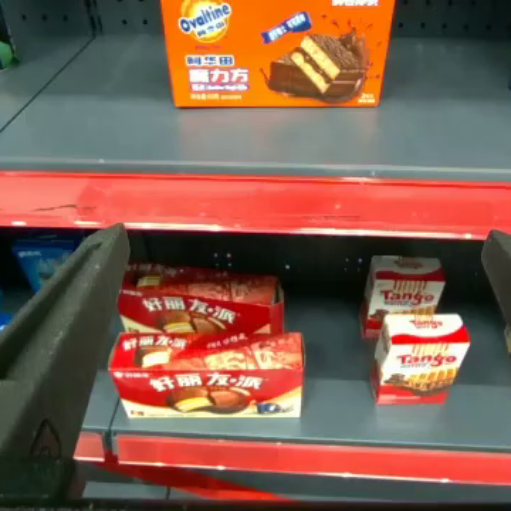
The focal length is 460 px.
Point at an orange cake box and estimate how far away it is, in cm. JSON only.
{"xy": [278, 56], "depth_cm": 36.0}
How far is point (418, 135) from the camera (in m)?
0.355
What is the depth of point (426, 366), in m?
0.594
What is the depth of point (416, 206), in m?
0.323
